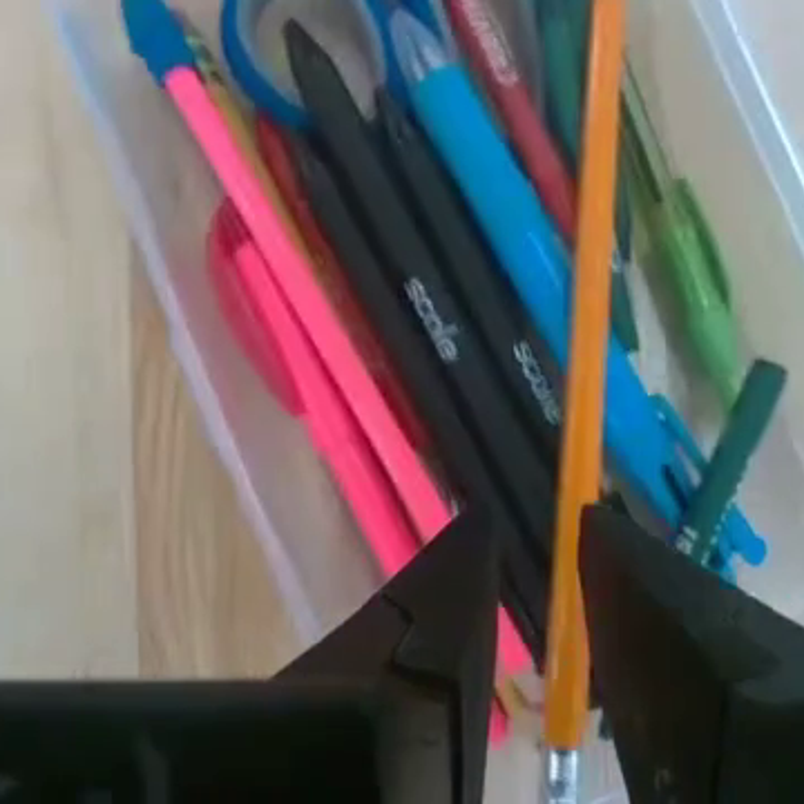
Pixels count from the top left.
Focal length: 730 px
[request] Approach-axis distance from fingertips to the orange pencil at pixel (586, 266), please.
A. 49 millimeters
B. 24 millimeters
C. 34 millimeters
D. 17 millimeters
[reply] A
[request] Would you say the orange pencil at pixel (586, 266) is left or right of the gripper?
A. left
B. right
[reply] B
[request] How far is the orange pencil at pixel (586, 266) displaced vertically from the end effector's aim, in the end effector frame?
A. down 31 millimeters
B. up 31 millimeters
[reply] B
